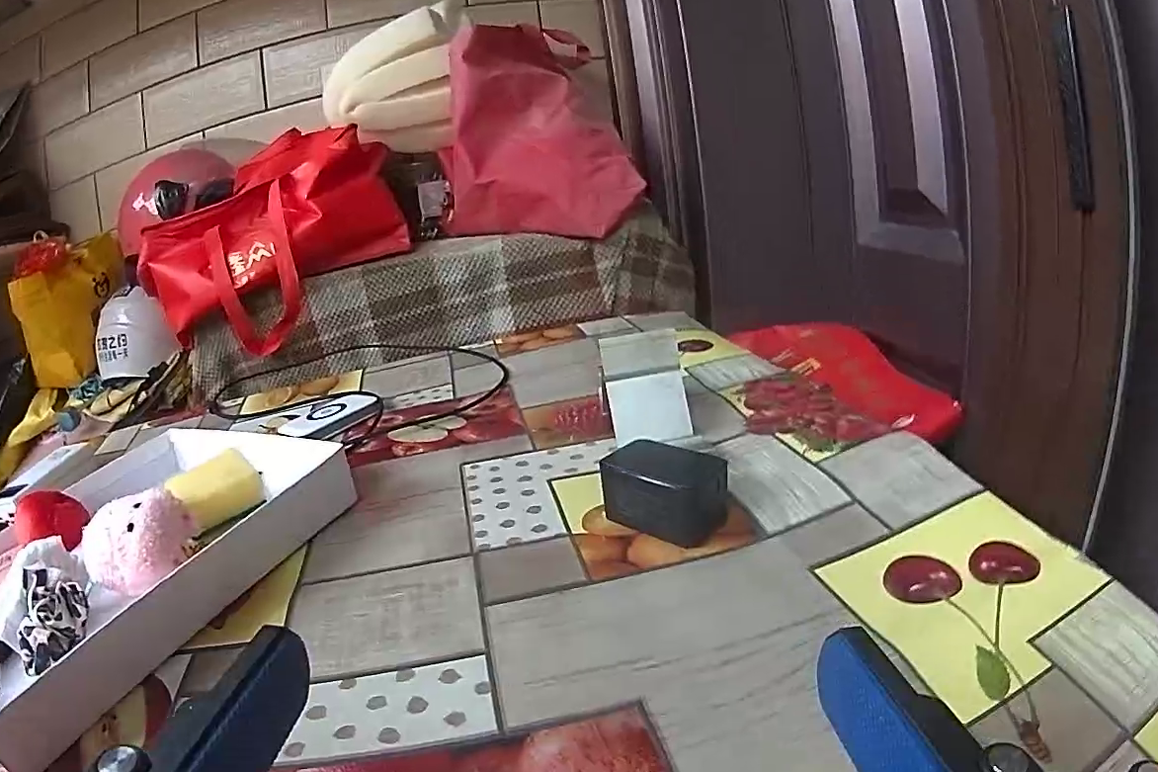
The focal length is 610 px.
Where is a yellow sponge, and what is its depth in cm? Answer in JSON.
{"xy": [215, 490], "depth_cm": 32.1}
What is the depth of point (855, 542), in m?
0.282
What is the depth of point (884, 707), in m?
0.081
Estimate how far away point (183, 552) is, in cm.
27.9
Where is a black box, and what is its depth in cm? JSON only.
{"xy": [666, 490], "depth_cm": 30.5}
